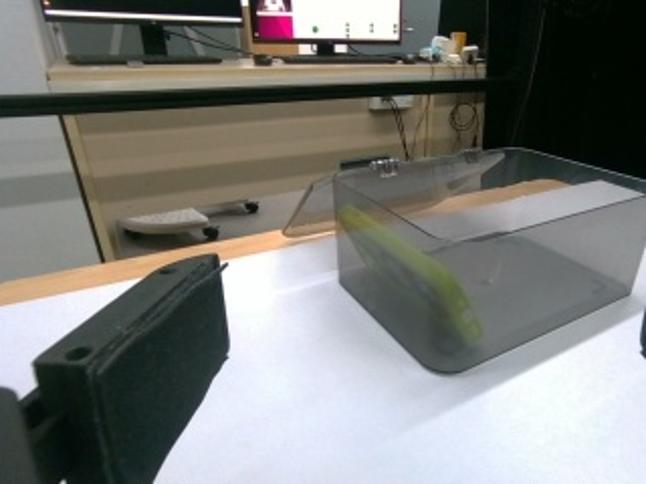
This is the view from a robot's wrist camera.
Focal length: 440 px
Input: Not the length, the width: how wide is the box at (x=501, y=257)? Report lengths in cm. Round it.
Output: The width of the box at (x=501, y=257) is 25 centimeters.
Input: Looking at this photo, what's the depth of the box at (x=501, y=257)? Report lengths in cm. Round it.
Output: Looking through the camera, the box at (x=501, y=257) is about 27 centimeters away.
